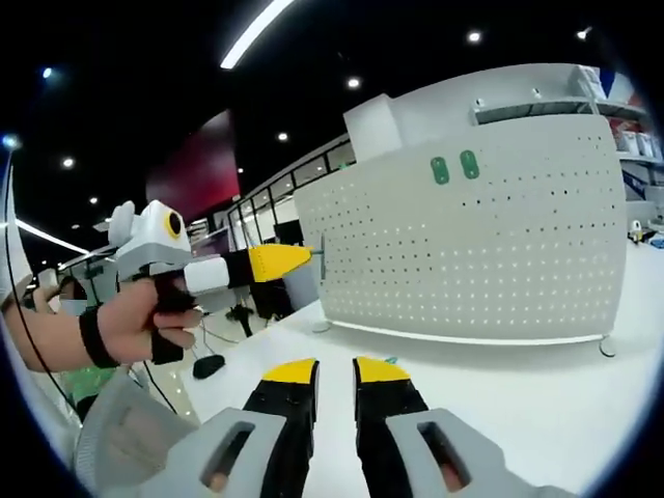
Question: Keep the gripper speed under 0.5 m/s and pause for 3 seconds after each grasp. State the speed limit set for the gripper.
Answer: 0.5 m/s

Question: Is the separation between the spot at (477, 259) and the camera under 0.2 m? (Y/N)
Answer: N

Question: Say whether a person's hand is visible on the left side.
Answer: Yes, a hand is visible.

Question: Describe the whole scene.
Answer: A pale board full of small holes stands on a white table in a large room with a dark ceiling and bright lights. A person's hand holds a yellow-tipped gripper on the left, and another pair of yellow-tipped jaws reaches in from the bottom. Shelves with items on them are visible at the right.

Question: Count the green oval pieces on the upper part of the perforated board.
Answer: There are two green oval pieces on the board.

